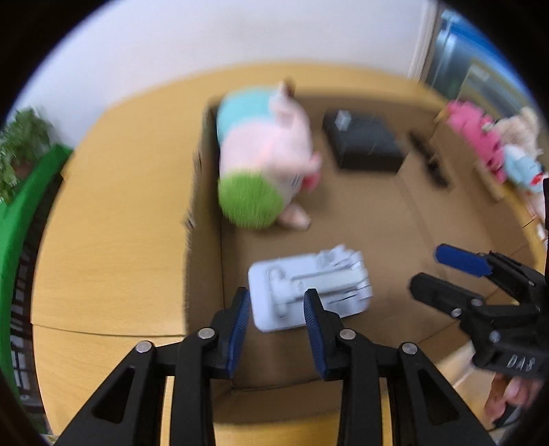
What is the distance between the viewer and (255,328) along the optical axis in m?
0.189

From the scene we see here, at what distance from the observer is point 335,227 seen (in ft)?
0.787

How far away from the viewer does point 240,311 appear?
0.325 ft

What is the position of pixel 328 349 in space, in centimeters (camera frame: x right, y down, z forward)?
(2.1, 4.4, 7.2)

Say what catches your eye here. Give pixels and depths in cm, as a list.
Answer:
- open cardboard box [343, 219]: 24.5 cm
- desk [113, 219]: 26.1 cm
- black box [363, 140]: 25.2 cm

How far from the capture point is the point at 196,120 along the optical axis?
0.376 meters

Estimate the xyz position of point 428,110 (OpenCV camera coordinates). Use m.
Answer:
(0.311, -0.258, 0.286)

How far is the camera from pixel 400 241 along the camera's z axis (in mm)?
231

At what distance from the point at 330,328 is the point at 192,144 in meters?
0.366

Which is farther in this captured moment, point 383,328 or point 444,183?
point 444,183

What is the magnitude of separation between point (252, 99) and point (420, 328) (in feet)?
1.072

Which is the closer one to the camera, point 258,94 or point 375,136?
point 258,94

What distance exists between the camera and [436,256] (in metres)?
0.151

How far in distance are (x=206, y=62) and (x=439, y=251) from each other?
0.845 metres

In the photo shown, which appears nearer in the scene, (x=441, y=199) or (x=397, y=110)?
(x=441, y=199)

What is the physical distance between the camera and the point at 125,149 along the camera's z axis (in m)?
0.350

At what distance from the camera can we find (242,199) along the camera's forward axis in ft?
0.598

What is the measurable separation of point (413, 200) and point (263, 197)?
229 millimetres
